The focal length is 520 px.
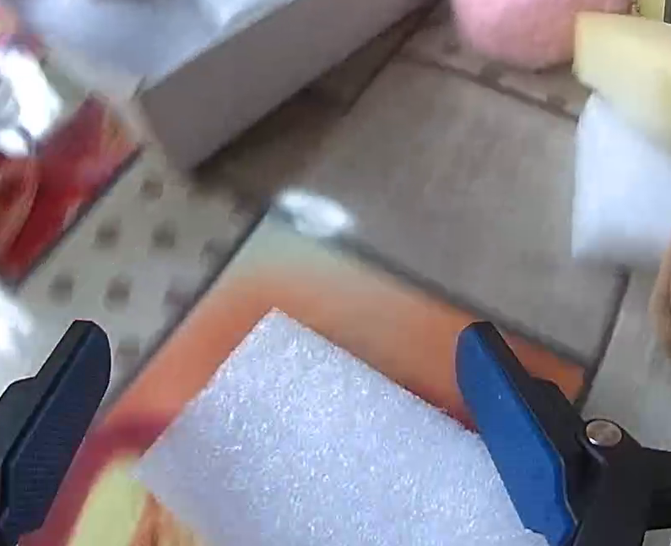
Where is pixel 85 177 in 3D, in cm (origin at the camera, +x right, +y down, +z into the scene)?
(-8.9, -3.2, 16.9)

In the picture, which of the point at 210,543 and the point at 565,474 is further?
the point at 210,543

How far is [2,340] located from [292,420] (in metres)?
0.097

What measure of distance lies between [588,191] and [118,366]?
0.140 metres

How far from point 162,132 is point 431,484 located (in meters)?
0.119

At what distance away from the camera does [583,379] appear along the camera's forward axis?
0.123m

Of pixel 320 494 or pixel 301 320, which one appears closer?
pixel 320 494

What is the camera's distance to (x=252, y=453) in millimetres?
117

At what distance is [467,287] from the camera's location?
0.139 m

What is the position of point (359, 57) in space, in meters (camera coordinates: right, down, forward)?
(0.010, -0.081, 0.186)

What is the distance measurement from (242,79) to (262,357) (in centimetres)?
8.4

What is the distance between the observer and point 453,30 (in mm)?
191

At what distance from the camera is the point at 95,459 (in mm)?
122

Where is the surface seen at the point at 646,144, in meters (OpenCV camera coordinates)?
(0.090, -0.032, 0.127)

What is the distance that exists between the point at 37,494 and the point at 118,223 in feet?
0.340

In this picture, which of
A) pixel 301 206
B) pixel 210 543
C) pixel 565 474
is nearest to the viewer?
pixel 565 474

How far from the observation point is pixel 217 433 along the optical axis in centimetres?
12.0

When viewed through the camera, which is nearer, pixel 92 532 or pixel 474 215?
pixel 92 532

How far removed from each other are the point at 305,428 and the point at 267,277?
0.046 metres

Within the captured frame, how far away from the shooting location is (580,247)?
0.450 feet

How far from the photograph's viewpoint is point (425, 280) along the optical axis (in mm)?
142

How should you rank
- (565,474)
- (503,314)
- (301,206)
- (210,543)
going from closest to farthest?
(565,474)
(210,543)
(503,314)
(301,206)

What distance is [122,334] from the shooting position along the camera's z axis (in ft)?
0.458
